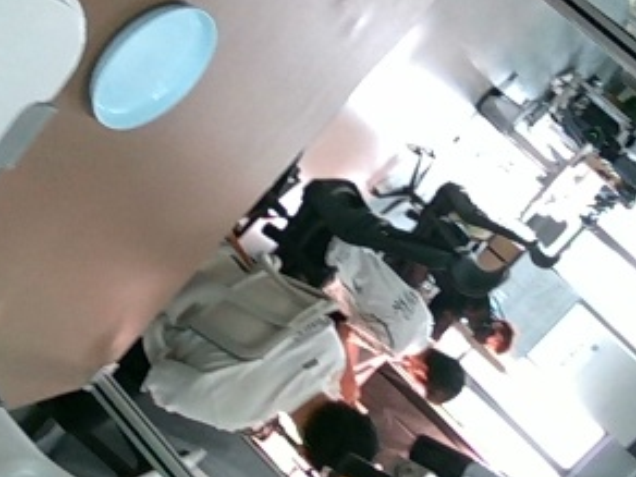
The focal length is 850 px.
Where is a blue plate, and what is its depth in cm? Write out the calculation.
Pixel: (155, 59)
Edges: (97, 119), (203, 12)
Size in pixels = √((203 - 97)² + (119 - 12)²) = 151 px
Physical size ≈ 18.1 cm
Distance = focal length · physical size / size in pixels = 850 · 18.1 / 151 = 101.9 cm
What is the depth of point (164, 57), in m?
1.030
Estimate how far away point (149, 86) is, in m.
1.050
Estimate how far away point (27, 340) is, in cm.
136.1
